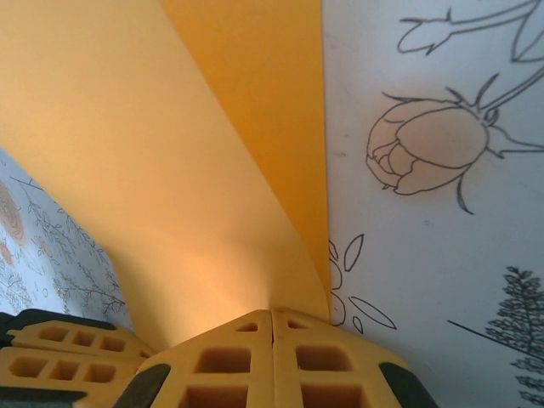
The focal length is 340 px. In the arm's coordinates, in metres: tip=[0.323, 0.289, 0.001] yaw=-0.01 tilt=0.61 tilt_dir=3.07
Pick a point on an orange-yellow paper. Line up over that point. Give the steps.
Orange-yellow paper: pixel (112, 116)
Spot straight below the gripper: (275, 324)
Offset right in the picture ≈ -0.057 m
Offset up in the picture ≈ 0.052 m
Picture right, in the arm's axes = (cos(yaw), sin(yaw)) = (cos(-0.01), sin(-0.01)) = (1.000, -0.010)
Picture up, in the arm's axes = (-sin(yaw), cos(yaw)) = (0.010, 1.000)
Move = offset right × picture right + offset up × picture up = -0.057 × (1.000, -0.010) + 0.052 × (0.010, 1.000) = (-0.056, 0.053) m
Goal = tip + move = (0.323, 0.289) + (-0.056, 0.053) = (0.267, 0.342) m
Distance to move = √((-0.056)² + 0.053²) = 0.077 m
Lined up before moving (within 0.02 m)? 0.077 ≥ 0.02, so no
